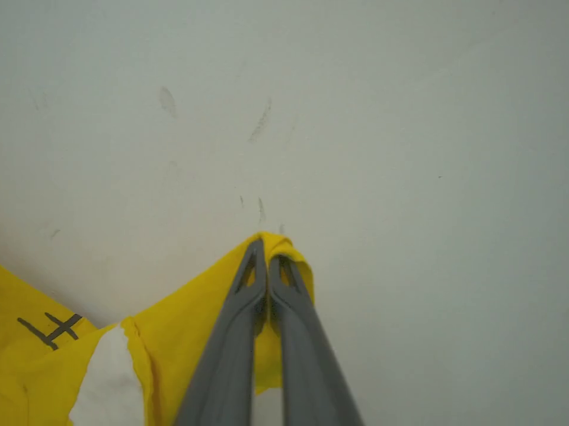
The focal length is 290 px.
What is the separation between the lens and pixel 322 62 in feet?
0.504

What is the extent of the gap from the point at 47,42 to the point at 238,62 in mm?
126

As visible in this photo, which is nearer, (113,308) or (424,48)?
(424,48)

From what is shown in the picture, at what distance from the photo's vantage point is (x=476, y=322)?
0.186 m

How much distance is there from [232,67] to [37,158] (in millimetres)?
157

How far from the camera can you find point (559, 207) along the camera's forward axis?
15.9 cm

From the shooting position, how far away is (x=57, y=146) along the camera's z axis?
7.51 inches

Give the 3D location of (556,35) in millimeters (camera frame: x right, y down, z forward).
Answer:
(138, -90, 145)

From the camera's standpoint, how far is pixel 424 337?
19.5 cm

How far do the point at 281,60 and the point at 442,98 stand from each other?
8.6cm

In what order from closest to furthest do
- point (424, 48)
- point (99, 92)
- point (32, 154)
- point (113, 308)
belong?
1. point (424, 48)
2. point (99, 92)
3. point (32, 154)
4. point (113, 308)

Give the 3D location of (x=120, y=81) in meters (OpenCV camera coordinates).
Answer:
(-0.100, -0.081, 0.171)

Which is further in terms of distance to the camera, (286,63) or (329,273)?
(329,273)

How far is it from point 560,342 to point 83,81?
341mm

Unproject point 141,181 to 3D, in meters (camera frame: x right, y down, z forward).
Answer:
(-0.095, -0.021, 0.190)

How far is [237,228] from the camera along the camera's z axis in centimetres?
19.0

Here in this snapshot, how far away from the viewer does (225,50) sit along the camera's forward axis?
0.158m

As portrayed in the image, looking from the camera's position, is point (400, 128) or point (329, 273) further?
point (329, 273)

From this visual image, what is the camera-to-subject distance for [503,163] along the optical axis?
0.156 m

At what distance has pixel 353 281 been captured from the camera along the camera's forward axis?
0.190 meters

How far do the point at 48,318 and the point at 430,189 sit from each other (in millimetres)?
286

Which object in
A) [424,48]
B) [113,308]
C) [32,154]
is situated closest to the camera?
[424,48]

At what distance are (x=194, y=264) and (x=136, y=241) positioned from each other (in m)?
0.046
